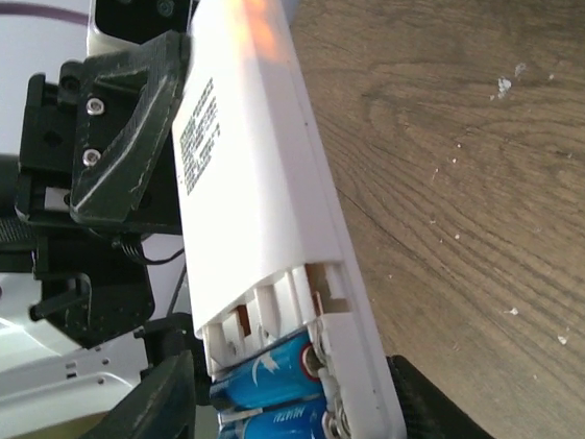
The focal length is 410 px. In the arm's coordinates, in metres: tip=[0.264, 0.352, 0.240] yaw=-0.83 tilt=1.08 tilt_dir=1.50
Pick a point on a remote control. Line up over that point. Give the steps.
Remote control: at (247, 193)
Going straight down, the gripper lands at: (303, 380)
Error right in the picture: about 0.010 m (measured in the arm's xy plane; from this camera angle, the point appears left of the landing spot)
Error up in the picture: about 0.039 m
Picture right, in the arm's axes = (cos(yaw), sin(yaw)) = (cos(-0.83), sin(-0.83)) = (0.675, -0.738)
Picture up, in the arm's axes = (-sin(yaw), cos(yaw)) = (0.738, 0.675)
Move = error right * picture right + error up * picture up = 0.010 * (0.675, -0.738) + 0.039 * (0.738, 0.675) = (0.036, 0.019) m
New position = tip + move = (0.264, 0.352) + (0.036, 0.019) = (0.300, 0.371) m
Distance to move = sqrt(0.036^2 + 0.019^2) = 0.041 m
Lined up already (within 0.02 m)? 0.041 >= 0.02, so no
